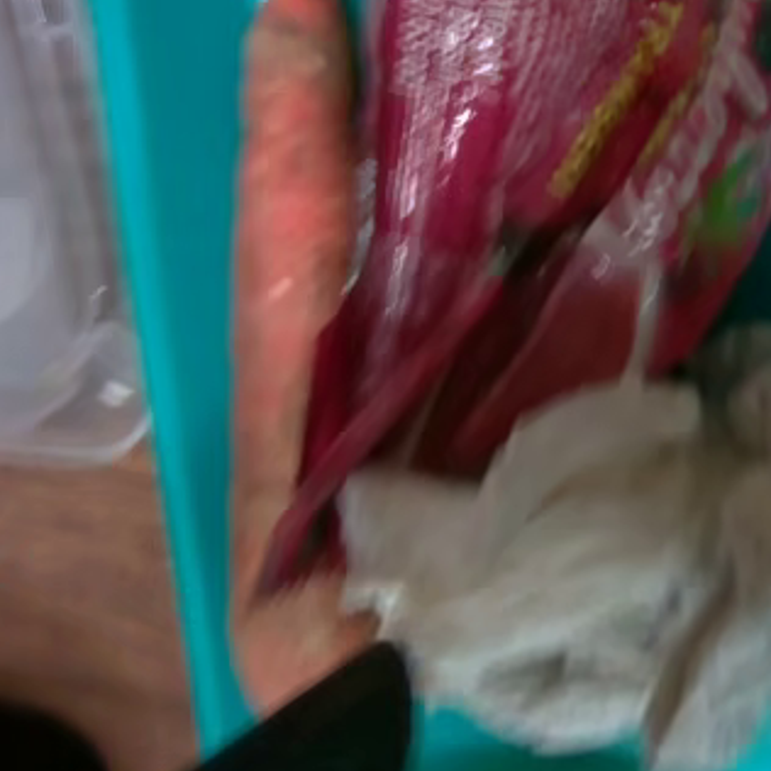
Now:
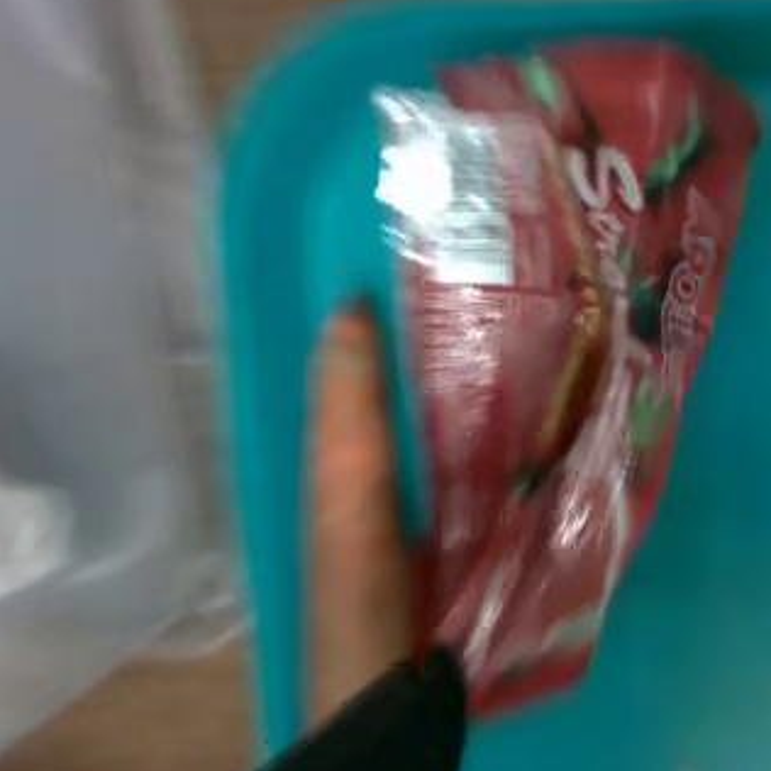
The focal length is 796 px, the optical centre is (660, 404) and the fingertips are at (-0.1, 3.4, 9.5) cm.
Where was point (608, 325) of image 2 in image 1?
[701, 33]
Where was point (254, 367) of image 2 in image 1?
[146, 54]
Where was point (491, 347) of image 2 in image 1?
[491, 40]
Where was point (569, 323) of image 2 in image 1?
[630, 22]
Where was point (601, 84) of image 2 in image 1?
out of view
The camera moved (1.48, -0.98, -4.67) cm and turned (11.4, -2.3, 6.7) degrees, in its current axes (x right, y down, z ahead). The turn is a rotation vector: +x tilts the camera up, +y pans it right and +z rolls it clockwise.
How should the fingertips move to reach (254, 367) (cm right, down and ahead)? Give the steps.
Same point in image 1: (146, 54)
Lens distortion: small
Without the rotation = (146, 54) rotated by (-11.4, 2.3, -6.7) degrees = (192, 290)
Parallax in y = 290 − 367 = -77 px
Pixels from centre = 290 − 404 = -114 px
Depth = (focal length × move down − pixels from centre × move ahead) ÷ parallax = (796 × (-0.98) − (-114) × (-4.67)) ÷ (-77) = (-780.08 − 532.38) ÷ (-77) = -1312.46 ÷ (-77) = 17.0 cm
Right of the camera = (x − centre x) × depth ÷ focal length = (254 − 660) × 17.0 ÷ 796 = -8.7 cm
Down from the camera = (y − centre y) × depth ÷ focal length = (367 − 404) × 17.0 ÷ 796 = -0.8 cm
From the fingertips = (right, down, depth) − fingertips = (-8.7, -0.8, 17.0) − (-0.1, 3.4, 9.5) = (-8.6, -4.2, 7.5) cm
Is that point where the fingertips would close? no
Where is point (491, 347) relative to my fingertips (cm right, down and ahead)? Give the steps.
Same point in image 1: (491, 40)
Lens distortion: small
Without the rotation = (491, 40) rotated by (-11.4, 2.3, -6.7) degrees = (504, 238)
Parallax in y = 238 − 347 = -109 px
Pixels from centre = 238 − 404 = -166 px
Depth = (focal length × move down − pixels from centre × move ahead) ÷ parallax = (796 × (-0.98) − (-166) × (-4.67)) ÷ (-109) = (-780.08 − 775.22) ÷ (-109) = -1555.3 ÷ (-109) = 14.3 cm
Right of the camera = (x − centre x) × depth ÷ focal length = (491 − 660) × 14.3 ÷ 796 = -3.0 cm
Down from the camera = (y − centre y) × depth ÷ focal length = (347 − 404) × 14.3 ÷ 796 = -1.0 cm
From the fingertips = (right, down, depth) − fingertips = (-3.0, -1.0, 14.3) − (-0.1, 3.4, 9.5) = (-2.9, -4.4, 4.8) cm
Is that point where the fingertips would close? no
